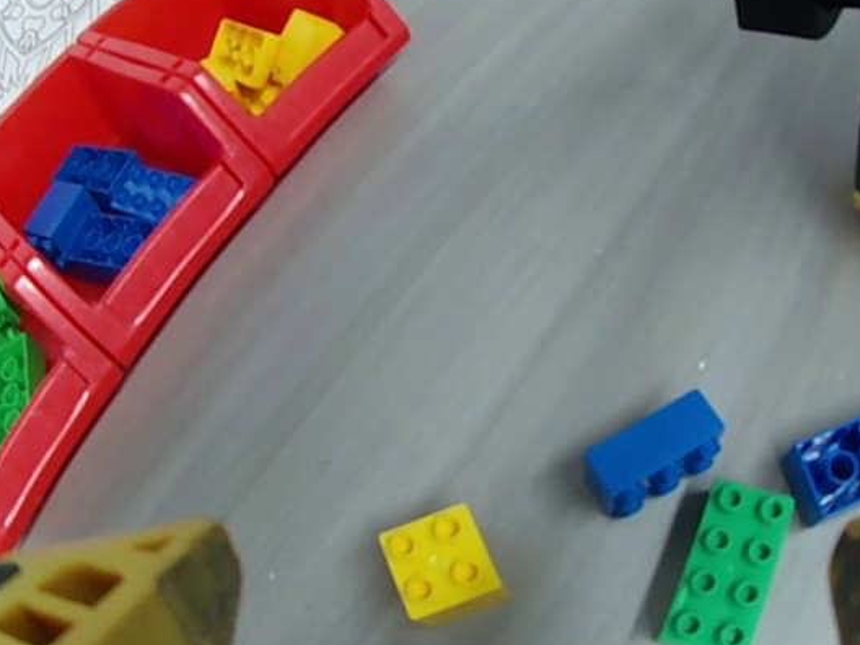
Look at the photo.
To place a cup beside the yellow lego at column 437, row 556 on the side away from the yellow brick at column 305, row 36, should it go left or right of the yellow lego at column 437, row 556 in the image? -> right
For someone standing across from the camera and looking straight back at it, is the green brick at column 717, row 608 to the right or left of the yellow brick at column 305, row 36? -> left
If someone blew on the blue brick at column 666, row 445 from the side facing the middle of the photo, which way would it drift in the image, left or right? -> right
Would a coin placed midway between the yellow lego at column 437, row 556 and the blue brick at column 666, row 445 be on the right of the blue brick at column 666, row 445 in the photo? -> no
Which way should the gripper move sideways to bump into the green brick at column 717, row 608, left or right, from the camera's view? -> right
